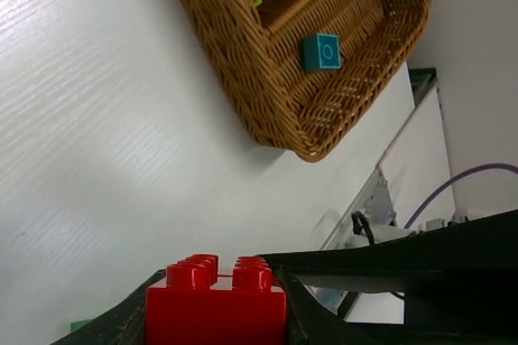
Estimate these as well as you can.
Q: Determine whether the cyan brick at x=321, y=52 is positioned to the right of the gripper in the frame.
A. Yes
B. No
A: A
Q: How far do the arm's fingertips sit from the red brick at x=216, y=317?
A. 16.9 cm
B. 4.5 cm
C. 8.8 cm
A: B
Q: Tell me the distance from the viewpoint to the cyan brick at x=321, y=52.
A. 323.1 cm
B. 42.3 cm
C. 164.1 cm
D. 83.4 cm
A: B
